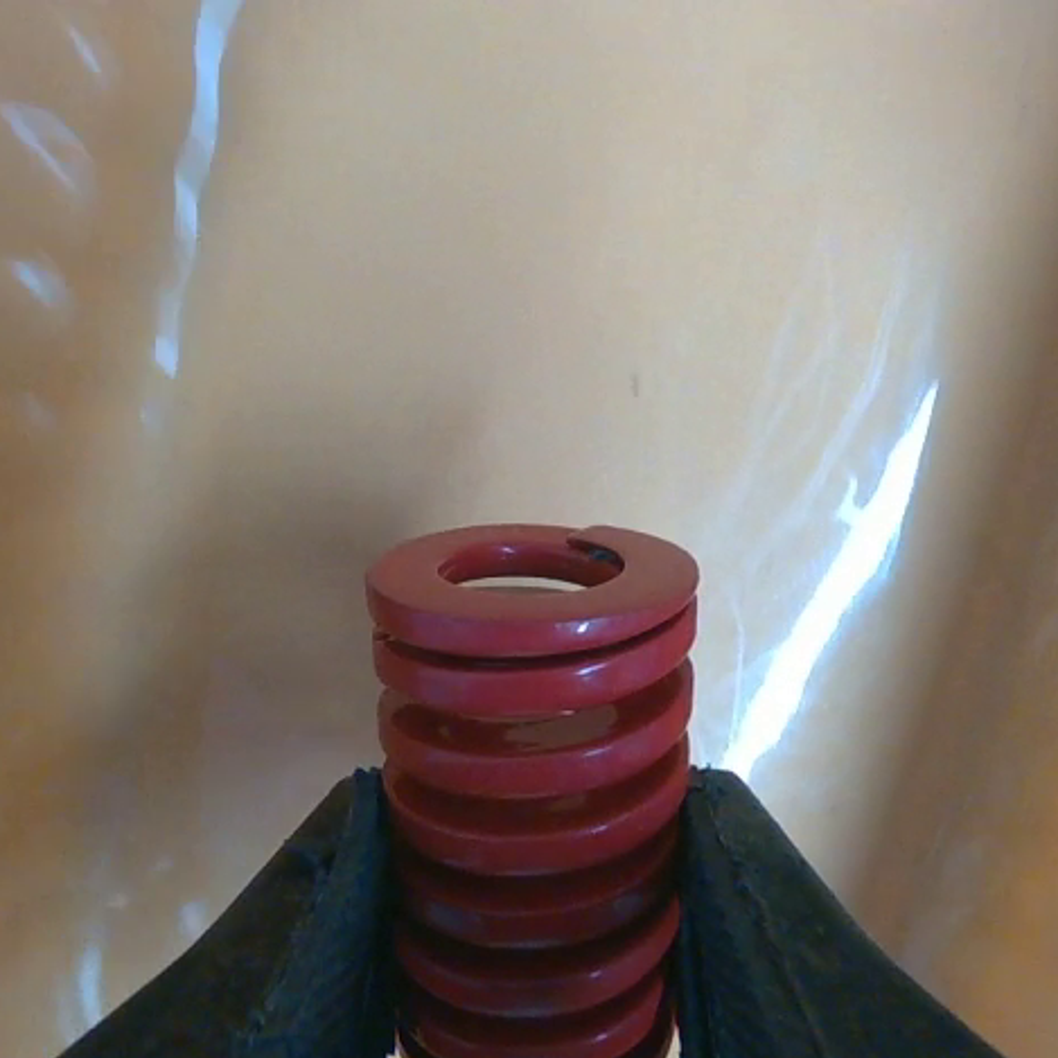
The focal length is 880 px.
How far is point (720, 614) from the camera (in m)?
0.13
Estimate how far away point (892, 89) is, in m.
0.12
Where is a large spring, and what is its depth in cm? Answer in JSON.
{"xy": [531, 704], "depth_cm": 7.3}
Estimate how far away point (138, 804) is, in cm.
13.7
